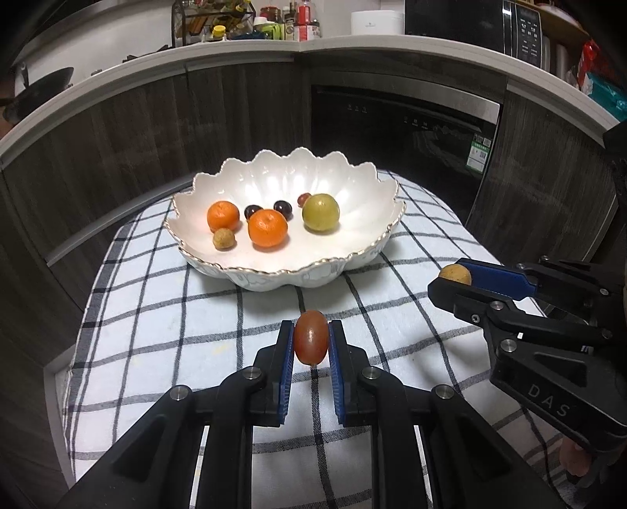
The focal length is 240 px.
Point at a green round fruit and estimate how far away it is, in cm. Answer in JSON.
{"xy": [321, 209], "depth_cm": 28.6}
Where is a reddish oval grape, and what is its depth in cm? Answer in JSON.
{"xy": [312, 327], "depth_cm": 11.4}
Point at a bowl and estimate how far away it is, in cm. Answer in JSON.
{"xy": [364, 237], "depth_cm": 28.9}
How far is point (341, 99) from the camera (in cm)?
60.1
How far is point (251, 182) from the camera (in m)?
0.365
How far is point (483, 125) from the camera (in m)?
0.350
